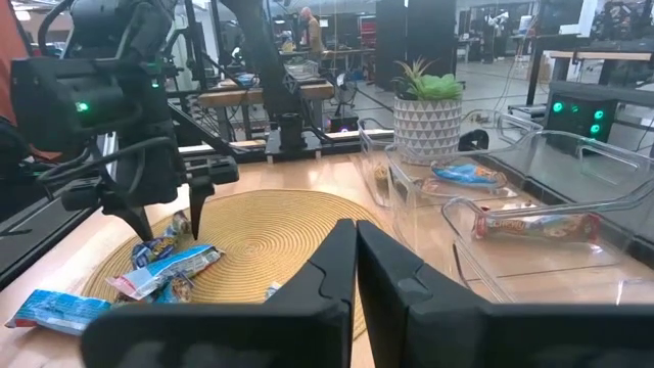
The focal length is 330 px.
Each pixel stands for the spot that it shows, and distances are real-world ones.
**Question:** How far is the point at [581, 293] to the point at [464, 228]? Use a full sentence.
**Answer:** The vector from the point at [581, 293] to the point at [464, 228] has a length of 144 millimeters.

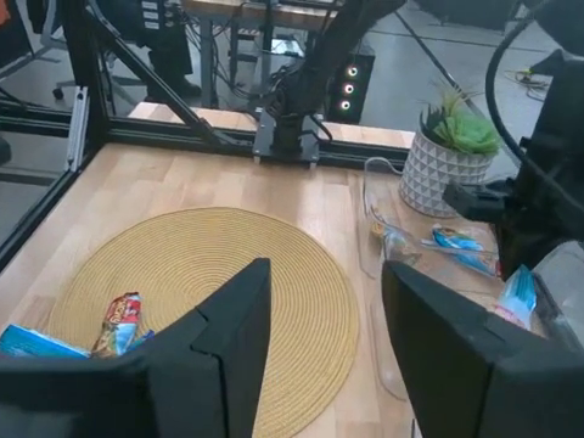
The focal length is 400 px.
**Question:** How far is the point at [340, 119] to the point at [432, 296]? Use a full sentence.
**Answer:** The vector from the point at [340, 119] to the point at [432, 296] has a length of 2923 millimeters.

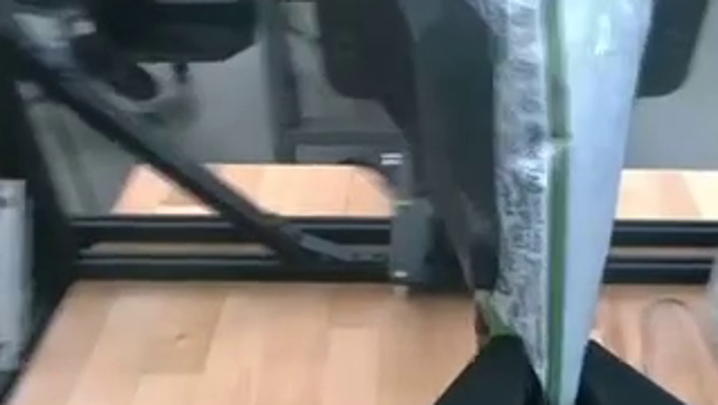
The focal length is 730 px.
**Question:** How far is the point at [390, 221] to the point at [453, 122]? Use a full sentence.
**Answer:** The vector from the point at [390, 221] to the point at [453, 122] has a length of 614 millimeters.

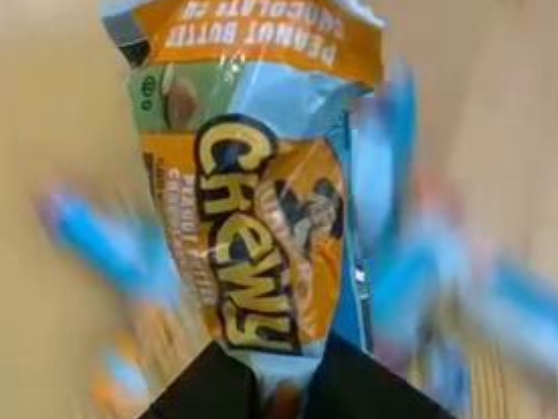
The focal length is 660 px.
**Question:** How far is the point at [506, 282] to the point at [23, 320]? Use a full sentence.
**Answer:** The vector from the point at [506, 282] to the point at [23, 320] has a length of 245 millimeters.

